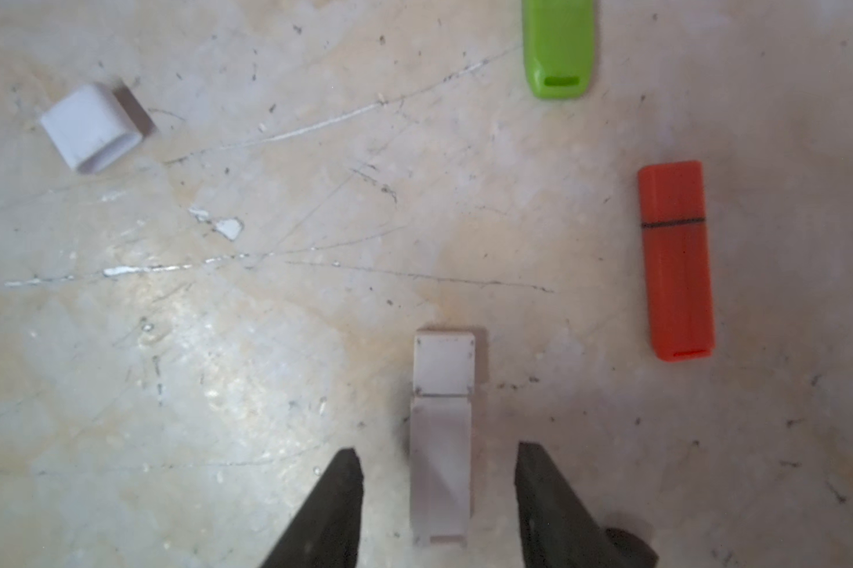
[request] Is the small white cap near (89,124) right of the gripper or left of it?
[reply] Hmm, left.
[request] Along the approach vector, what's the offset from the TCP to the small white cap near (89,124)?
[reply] 1.8 in or so.
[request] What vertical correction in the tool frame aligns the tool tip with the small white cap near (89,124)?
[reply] Approximately 2.8 in up.
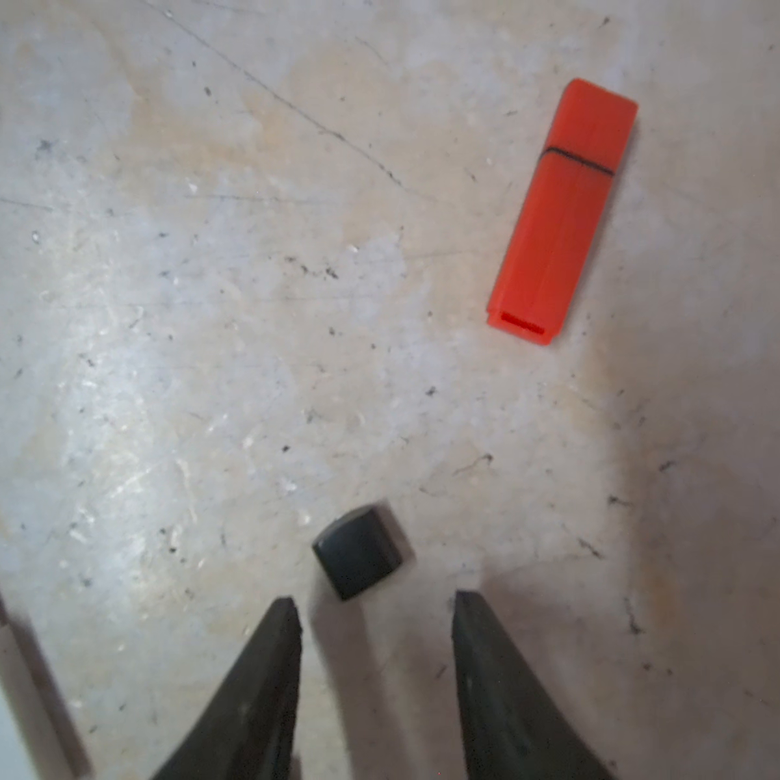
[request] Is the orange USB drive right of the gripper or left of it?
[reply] Hmm, right.
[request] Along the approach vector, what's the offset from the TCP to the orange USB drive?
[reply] 1.8 in or so.
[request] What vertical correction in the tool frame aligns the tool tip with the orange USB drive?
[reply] Approximately 3.1 in up.
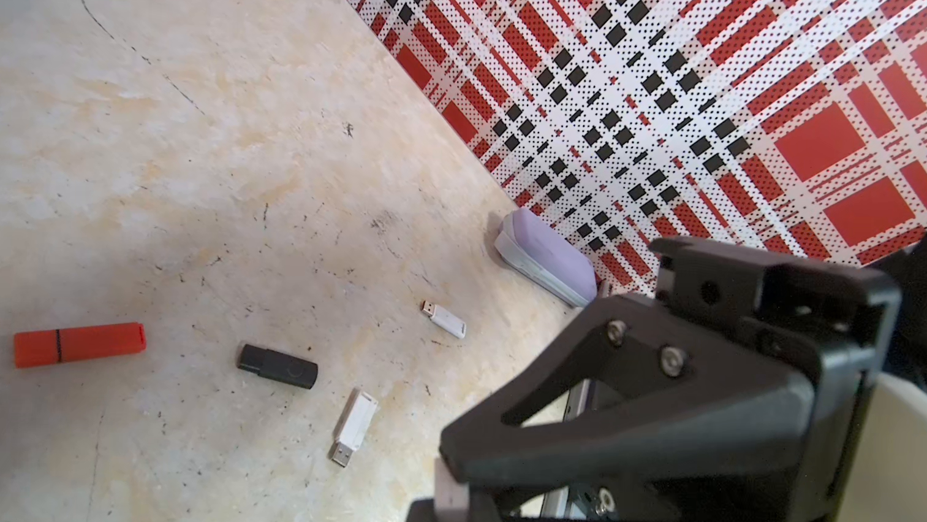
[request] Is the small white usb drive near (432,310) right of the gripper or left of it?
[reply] Hmm, left.
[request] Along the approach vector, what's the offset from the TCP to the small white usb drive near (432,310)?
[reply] 12.0 in or so.
